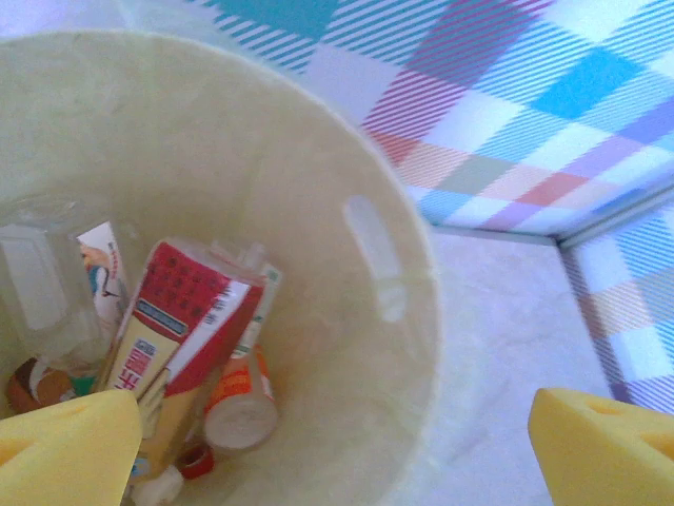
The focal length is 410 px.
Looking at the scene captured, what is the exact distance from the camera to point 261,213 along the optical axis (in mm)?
328

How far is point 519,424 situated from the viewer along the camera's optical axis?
1.976 feet

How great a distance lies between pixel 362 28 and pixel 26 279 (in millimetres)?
312

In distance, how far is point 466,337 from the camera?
0.626 metres

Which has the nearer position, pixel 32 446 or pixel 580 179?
pixel 32 446

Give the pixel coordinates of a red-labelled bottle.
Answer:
(174, 328)

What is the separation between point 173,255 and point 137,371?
0.070 m

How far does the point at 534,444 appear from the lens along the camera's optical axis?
92 millimetres

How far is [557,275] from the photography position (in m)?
0.794

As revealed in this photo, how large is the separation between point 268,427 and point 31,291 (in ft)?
0.640

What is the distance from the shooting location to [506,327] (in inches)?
26.51

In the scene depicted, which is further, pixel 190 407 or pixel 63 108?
pixel 190 407

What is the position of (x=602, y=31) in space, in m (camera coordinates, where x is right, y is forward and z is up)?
(0.256, 0.386, 0.210)

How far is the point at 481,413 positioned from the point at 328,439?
398mm

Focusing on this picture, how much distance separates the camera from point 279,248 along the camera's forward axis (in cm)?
33.5

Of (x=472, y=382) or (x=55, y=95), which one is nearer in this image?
(x=55, y=95)

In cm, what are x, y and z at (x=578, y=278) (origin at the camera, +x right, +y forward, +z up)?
(51.7, 85.6, -5.1)

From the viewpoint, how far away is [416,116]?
0.459m

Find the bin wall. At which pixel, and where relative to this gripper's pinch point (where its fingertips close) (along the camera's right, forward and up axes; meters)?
[317,138], offset (-0.009, 0.171, 0.109)
